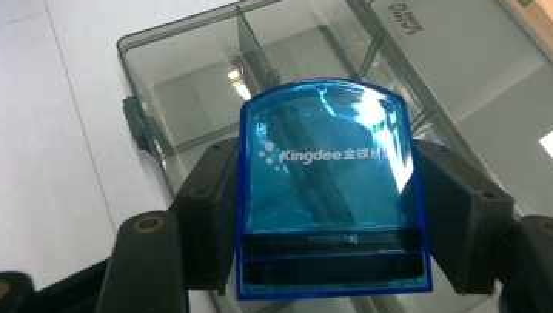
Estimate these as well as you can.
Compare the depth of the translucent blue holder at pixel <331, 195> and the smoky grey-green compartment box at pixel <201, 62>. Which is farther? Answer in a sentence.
Measured from the camera, the farther of the translucent blue holder at pixel <331, 195> and the smoky grey-green compartment box at pixel <201, 62> is the smoky grey-green compartment box.
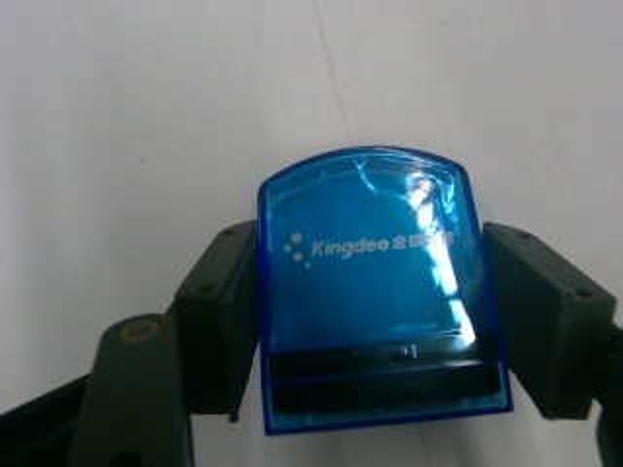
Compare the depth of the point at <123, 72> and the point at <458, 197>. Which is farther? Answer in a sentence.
Measured from the camera, the farther of the point at <123, 72> and the point at <458, 197> is the point at <123, 72>.
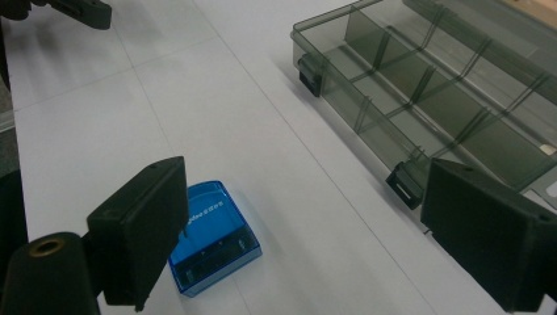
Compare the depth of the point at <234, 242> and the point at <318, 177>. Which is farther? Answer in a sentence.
Measured from the camera, the farther of the point at <234, 242> and the point at <318, 177> is the point at <318, 177>.
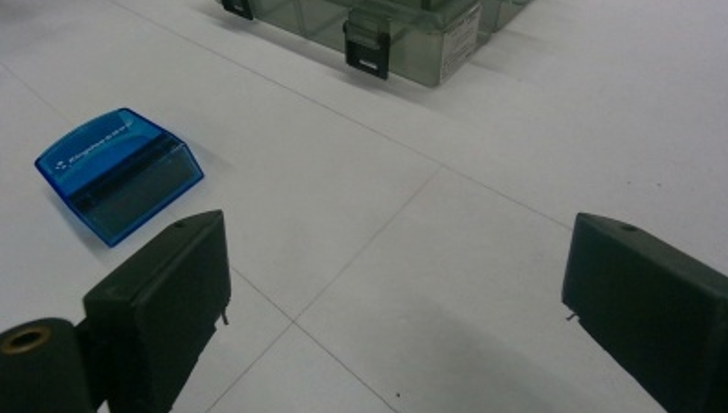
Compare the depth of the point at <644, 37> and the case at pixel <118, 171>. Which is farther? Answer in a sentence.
Measured from the camera, the farther of the point at <644, 37> and the case at pixel <118, 171> is the point at <644, 37>.
